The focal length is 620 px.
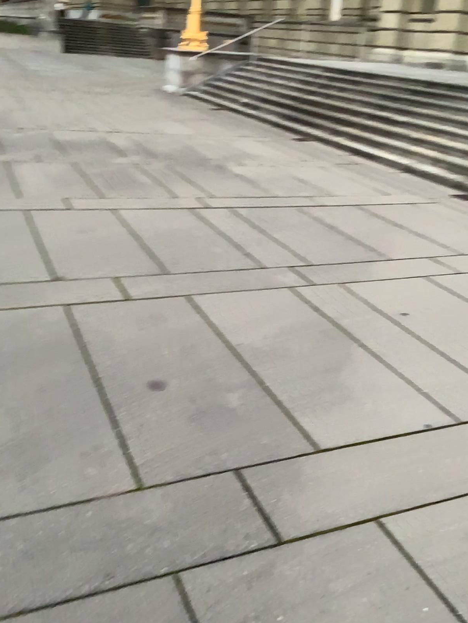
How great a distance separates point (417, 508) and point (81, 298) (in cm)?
232

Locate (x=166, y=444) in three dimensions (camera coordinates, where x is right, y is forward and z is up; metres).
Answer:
(-0.27, 2.53, -0.54)

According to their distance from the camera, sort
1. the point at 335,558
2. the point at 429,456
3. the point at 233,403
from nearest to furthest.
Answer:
the point at 335,558 < the point at 429,456 < the point at 233,403

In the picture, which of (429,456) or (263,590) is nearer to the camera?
(263,590)

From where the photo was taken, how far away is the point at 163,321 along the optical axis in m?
3.58

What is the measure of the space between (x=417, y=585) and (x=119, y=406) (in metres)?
1.41

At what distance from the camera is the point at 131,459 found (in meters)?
2.42

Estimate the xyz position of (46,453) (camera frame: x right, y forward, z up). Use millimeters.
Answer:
(-718, 2410, -544)

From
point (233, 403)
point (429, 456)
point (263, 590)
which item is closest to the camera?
point (263, 590)

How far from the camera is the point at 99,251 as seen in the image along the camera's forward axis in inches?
179

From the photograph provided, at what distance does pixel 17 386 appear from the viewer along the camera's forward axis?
2.83 m

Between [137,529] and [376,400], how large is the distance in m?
1.39

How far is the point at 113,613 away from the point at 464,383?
218cm

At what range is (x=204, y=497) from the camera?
7.42ft

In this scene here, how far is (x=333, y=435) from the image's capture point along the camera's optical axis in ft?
8.85

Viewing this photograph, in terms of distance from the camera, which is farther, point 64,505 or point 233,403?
point 233,403

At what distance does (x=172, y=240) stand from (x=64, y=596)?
3.40 m

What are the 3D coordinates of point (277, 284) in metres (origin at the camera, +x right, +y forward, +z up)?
(0.30, 4.29, 0.19)

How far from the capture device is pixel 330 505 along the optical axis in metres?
2.28

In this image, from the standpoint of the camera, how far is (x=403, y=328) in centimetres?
381

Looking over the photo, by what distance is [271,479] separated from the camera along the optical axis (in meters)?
2.39

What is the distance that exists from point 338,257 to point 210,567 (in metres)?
3.32
